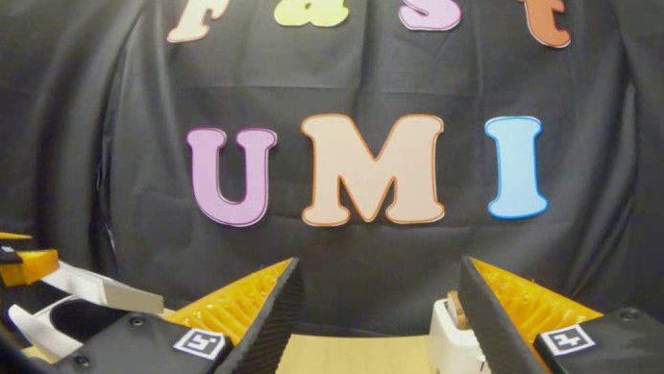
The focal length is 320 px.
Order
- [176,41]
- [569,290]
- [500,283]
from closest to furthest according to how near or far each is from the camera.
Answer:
1. [500,283]
2. [569,290]
3. [176,41]

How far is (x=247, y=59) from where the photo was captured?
2.678ft

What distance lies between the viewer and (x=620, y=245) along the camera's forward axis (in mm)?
636

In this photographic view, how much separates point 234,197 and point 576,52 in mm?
1254

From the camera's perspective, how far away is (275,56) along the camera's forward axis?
814 mm

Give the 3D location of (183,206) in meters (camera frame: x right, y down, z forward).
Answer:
(-0.420, 0.076, 0.802)

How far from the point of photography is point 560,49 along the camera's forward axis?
2.457ft

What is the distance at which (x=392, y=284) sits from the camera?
2.602ft

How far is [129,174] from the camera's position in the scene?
0.735m

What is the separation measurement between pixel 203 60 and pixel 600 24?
1.505 m

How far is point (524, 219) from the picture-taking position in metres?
0.724

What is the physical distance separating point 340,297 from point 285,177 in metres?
0.401

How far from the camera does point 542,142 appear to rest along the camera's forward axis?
73.2cm

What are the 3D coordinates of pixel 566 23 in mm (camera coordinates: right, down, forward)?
(868, -670, 752)

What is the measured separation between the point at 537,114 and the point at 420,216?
495 mm

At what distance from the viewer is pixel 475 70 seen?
785 mm

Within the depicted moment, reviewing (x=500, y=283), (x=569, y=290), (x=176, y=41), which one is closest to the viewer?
(x=500, y=283)

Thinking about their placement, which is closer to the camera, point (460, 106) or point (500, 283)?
point (500, 283)

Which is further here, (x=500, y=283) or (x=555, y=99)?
(x=555, y=99)

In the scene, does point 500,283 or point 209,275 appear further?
point 209,275

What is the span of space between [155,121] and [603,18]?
1715mm

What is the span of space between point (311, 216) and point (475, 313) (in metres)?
0.694

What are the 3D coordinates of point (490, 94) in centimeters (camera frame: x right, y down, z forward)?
(45.8, -29.6, 77.5)
